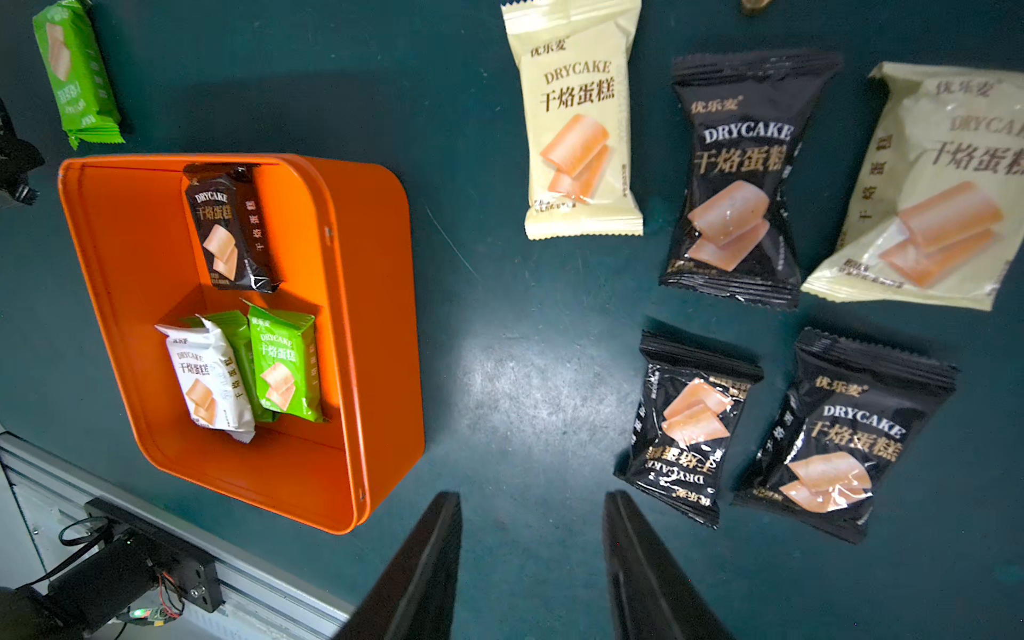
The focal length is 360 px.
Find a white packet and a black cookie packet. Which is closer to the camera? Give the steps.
White packet: at (200, 352), depth: about 23.8 cm
Black cookie packet: at (865, 392), depth: about 14.3 cm
Depths: 14.3 < 23.8
Closer: black cookie packet
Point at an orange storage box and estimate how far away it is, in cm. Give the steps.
Pixel: (318, 472)
Opposite edges: (109, 352), (416, 331)
Apparent span = sqrt((416 - 109)^2 + (352 - 331)^2) = 308 px
Real span: about 20.1 cm
Depth = focal length * real span / apparent span = 360 * 20.1 / 308 = 23.5 cm
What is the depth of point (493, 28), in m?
0.169
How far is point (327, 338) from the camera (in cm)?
24.6
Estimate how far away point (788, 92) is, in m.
0.124
